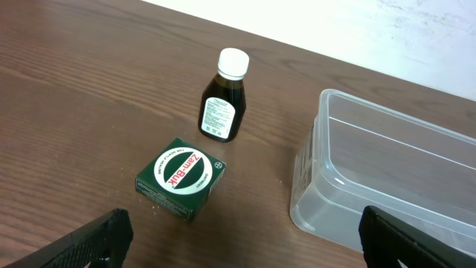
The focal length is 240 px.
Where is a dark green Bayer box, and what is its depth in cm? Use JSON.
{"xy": [177, 181], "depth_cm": 22.9}
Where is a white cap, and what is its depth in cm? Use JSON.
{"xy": [233, 60], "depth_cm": 24.2}
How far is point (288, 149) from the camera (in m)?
0.331
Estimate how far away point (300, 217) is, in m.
0.240
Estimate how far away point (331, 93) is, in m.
0.246
